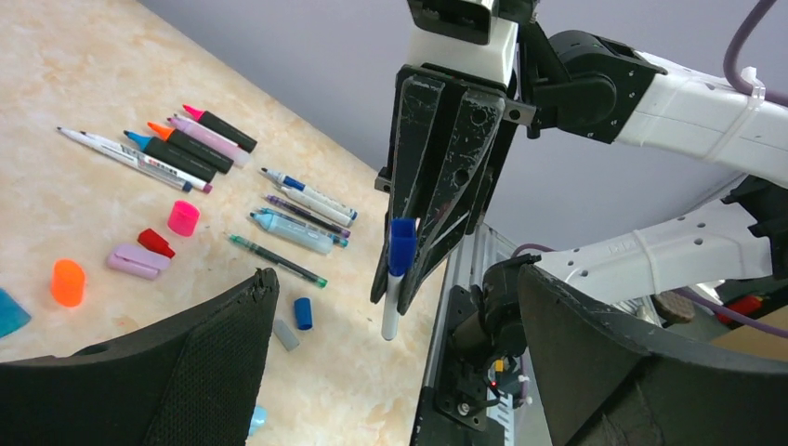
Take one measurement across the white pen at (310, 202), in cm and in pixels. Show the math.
Actual span ≈ 10.2 cm
Edges: (281, 187), (349, 224)
Span in pixels = √((349 - 281)² + (224 - 187)²) = 77 px
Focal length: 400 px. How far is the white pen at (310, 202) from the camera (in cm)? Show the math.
Distance = focal length × actual span / span in pixels = 400 × 10.2 / 77 = 53.0 cm
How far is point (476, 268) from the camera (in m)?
0.664
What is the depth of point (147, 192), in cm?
41.3
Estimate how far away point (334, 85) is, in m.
0.688
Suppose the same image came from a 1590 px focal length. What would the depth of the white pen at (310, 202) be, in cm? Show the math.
Distance = focal length × actual span / span in pixels = 1590 × 10.2 / 77 = 210.6 cm
